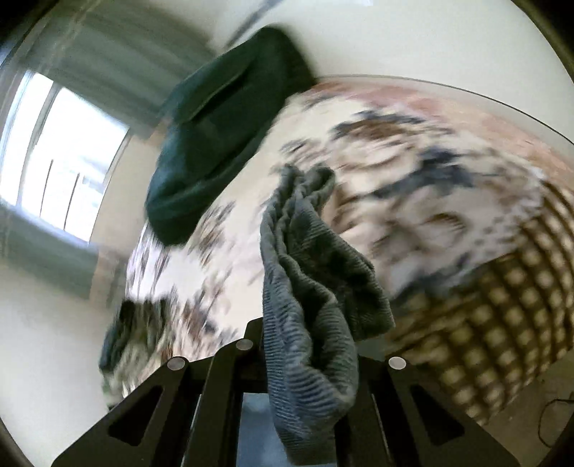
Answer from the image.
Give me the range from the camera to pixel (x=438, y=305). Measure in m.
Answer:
Around 0.202 m
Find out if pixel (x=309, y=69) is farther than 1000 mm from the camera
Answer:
No
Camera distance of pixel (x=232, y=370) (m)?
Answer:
Around 0.065 m
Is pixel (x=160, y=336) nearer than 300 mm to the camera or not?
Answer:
No
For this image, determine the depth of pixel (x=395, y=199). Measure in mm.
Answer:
Around 283 mm
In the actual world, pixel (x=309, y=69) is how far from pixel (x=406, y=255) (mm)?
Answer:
Around 691 mm
